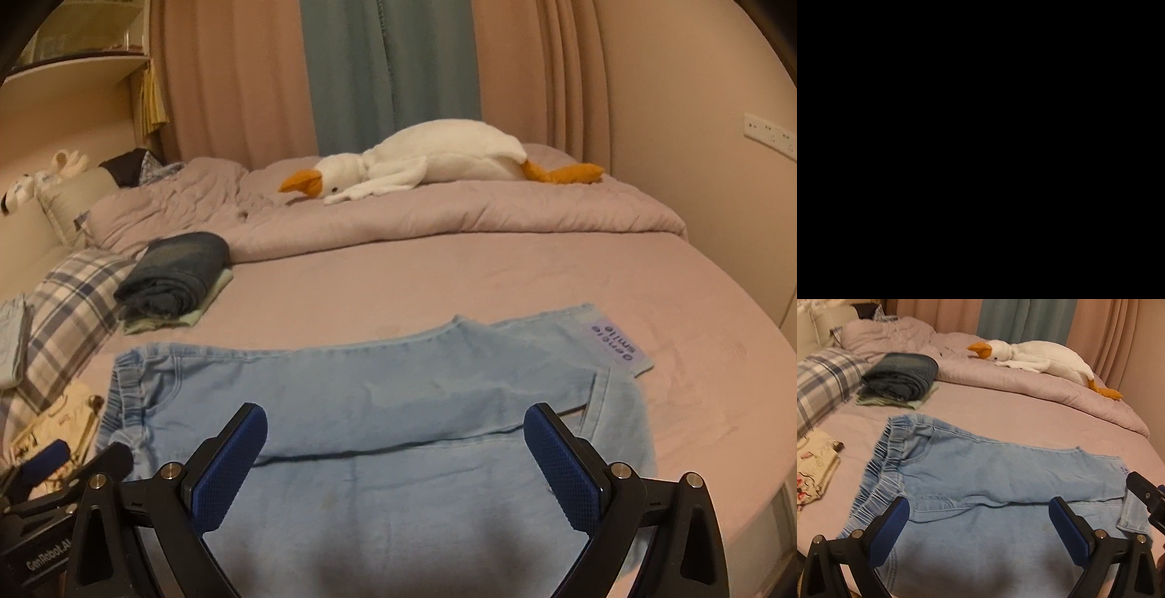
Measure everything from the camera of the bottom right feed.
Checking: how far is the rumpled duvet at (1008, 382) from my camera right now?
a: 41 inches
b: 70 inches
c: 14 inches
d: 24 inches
d: 24 inches
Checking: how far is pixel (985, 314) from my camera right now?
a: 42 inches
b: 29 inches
a: 42 inches
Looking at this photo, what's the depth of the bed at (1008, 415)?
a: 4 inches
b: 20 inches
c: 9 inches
b: 20 inches
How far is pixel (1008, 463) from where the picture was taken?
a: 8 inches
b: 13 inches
b: 13 inches
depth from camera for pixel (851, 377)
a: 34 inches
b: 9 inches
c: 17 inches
c: 17 inches
